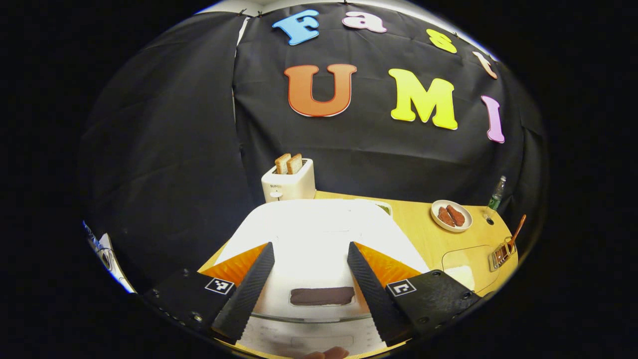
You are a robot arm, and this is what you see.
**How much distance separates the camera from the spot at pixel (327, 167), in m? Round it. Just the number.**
0.72

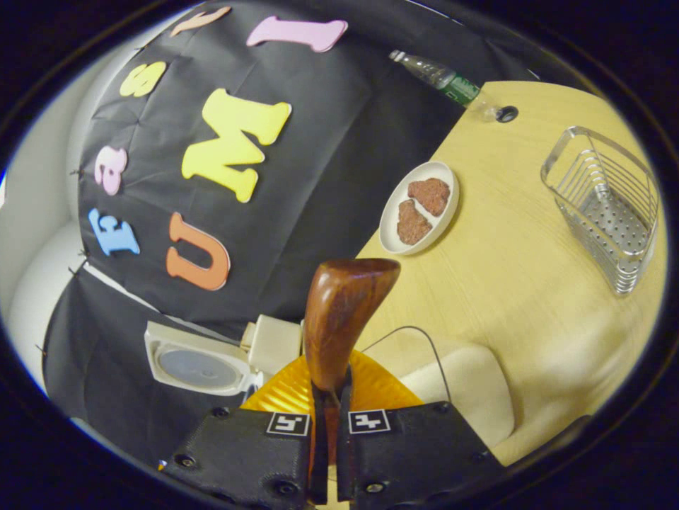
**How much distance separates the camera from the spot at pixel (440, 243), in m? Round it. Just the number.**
0.33

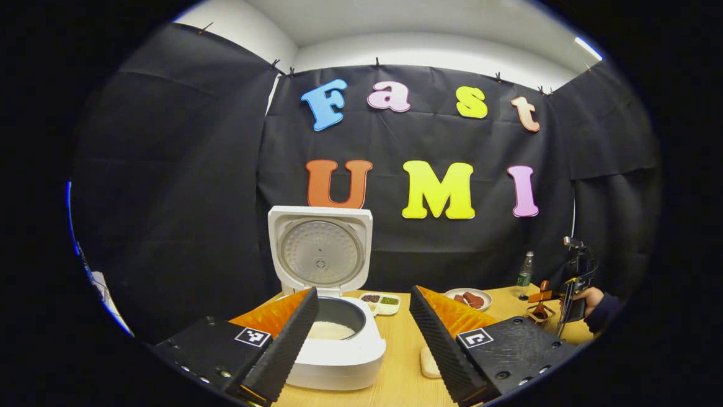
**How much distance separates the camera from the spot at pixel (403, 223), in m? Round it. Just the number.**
0.87

